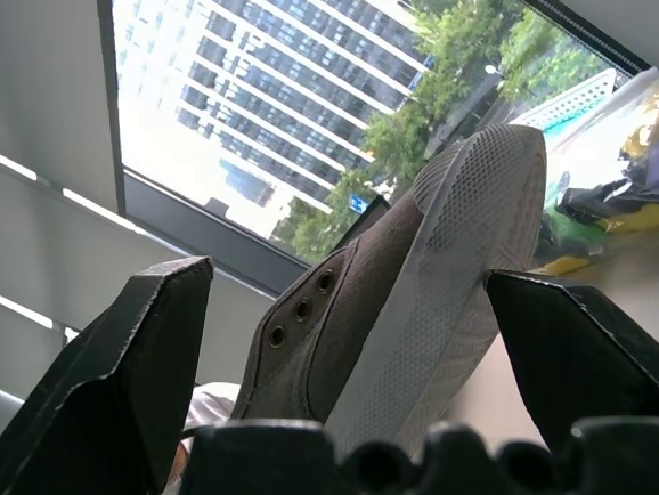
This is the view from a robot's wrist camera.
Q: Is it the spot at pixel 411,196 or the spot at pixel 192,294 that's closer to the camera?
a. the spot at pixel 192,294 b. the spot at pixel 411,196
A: a
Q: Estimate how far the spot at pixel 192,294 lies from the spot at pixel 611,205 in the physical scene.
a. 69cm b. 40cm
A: b
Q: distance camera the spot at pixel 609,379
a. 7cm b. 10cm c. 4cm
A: a
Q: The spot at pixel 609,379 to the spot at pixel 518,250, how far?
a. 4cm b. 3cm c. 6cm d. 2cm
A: c
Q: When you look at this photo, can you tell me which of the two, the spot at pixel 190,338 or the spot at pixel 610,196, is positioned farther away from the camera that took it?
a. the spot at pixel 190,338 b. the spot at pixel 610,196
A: b
